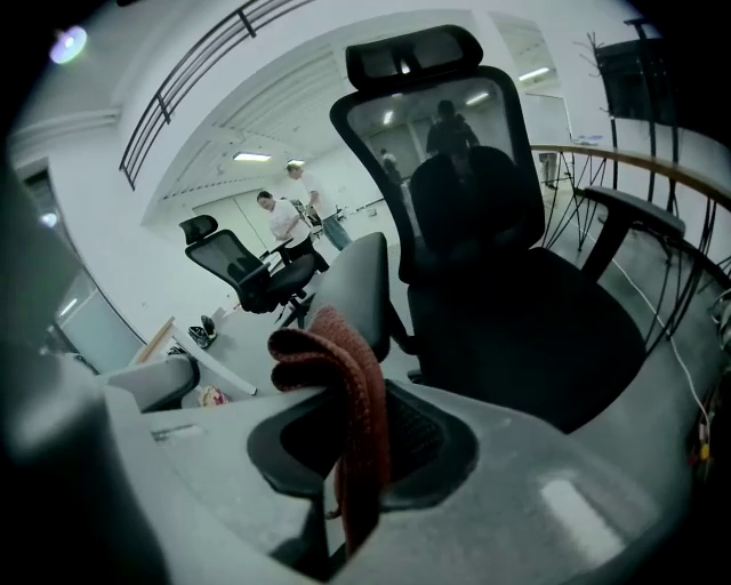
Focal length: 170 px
Query: Pick the farther one: the surface at (246,374) or the surface at (447,191).
(a) the surface at (246,374) (b) the surface at (447,191)
Result: (a)
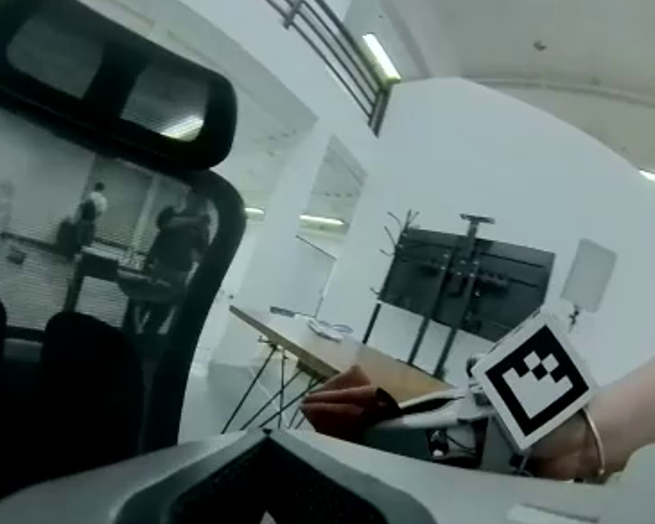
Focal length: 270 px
Query: Pick the farther one: the cloth at (341,402) or the surface at (460,343).
(a) the surface at (460,343) (b) the cloth at (341,402)
Result: (a)
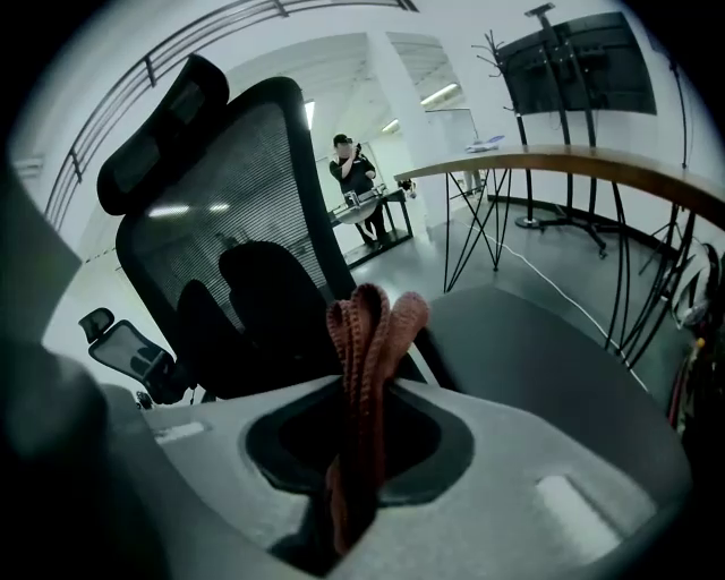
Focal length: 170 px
Query: Pick the farther one: the folded reddish cloth at (368,334) or the surface at (429,230).
(a) the surface at (429,230) (b) the folded reddish cloth at (368,334)
Result: (a)
